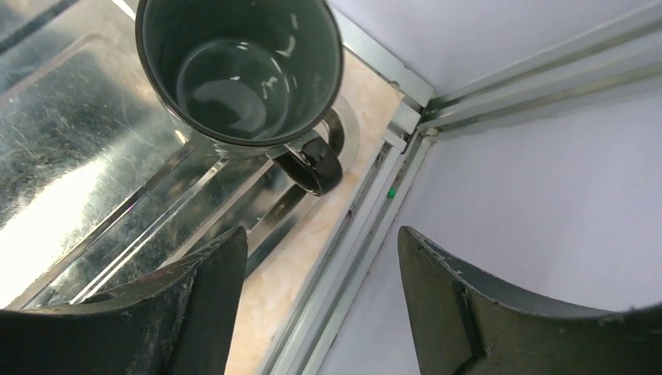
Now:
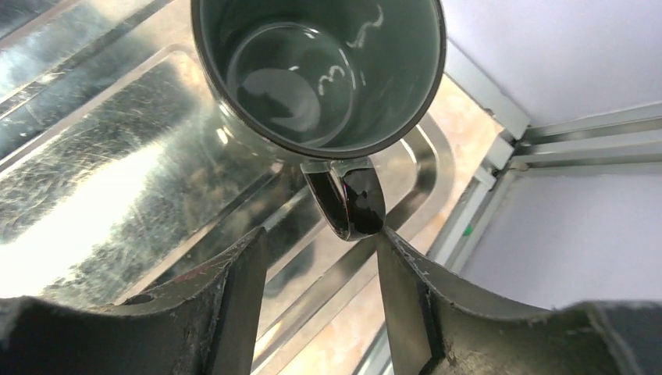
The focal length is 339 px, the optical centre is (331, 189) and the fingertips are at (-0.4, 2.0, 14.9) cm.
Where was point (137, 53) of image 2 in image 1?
[56, 42]
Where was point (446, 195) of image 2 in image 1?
[354, 156]
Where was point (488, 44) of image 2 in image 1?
[384, 22]
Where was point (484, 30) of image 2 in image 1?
[378, 9]
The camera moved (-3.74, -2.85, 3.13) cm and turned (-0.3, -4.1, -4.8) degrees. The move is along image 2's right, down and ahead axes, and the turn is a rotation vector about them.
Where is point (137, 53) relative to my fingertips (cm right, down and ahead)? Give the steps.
In image 1: (56, 42)
Lens distortion: small, but there's too little parallax to triangulate reliably
Depth: about 17.6 cm
Right of the camera: about -10.2 cm
Down from the camera: about -7.2 cm
From the fingertips = (right, down, depth) - fingertips = (-10.2, -7.2, 17.6) - (-0.4, 2.0, 14.9) = (-9.8, -9.2, 2.7) cm
Would the fingertips close on that exact spot? no
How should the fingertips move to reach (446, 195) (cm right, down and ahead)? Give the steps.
In image 1: (354, 156)
Lens distortion: small
Without the rotation = (354, 156) rotated by (0.3, 4.1, 4.8) degrees = (381, 157)
Disparity in x = 381 - 446 = -65 px
Pixels from centre = 381 - 331 = 50 px
Depth = (focal length * move right - pixels from centre * move ahead) / disparity = (339 * (-3.74) - 50 * 3.13) / (-65) = (-1267.86 - 156.5) / (-65) = -1424.36 / (-65) = 21.9 cm
Right of the camera = (x - centre x) * depth / focal length = (446 - 331) * 21.9 / 339 = 7.4 cm
Down from the camera = (y - centre y) * depth / focal length = (195 - 189) * 21.9 / 339 = 0.4 cm
From the fingertips = (right, down, depth) - fingertips = (7.4, 0.4, 21.9) - (-0.4, 2.0, 14.9) = (7.8, -1.6, 7.0) cm
Would the fingertips close on that exact spot? no
